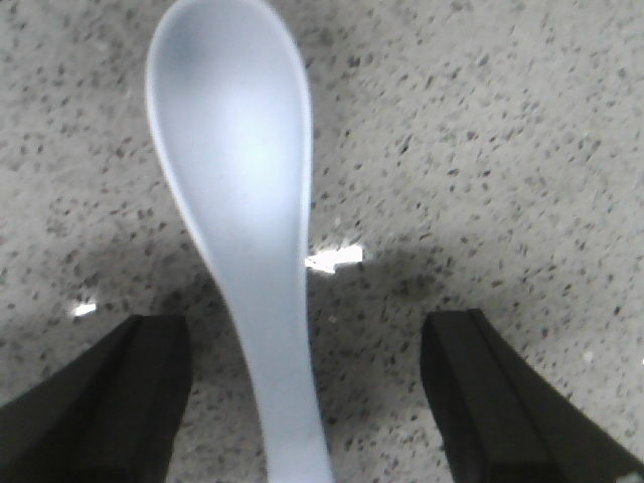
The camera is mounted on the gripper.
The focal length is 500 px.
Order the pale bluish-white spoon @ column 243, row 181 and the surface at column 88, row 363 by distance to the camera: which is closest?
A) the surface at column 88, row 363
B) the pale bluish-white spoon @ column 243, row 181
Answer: A) the surface at column 88, row 363
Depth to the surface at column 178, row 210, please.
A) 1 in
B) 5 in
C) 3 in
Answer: B) 5 in
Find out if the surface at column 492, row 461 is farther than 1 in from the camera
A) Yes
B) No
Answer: A) Yes
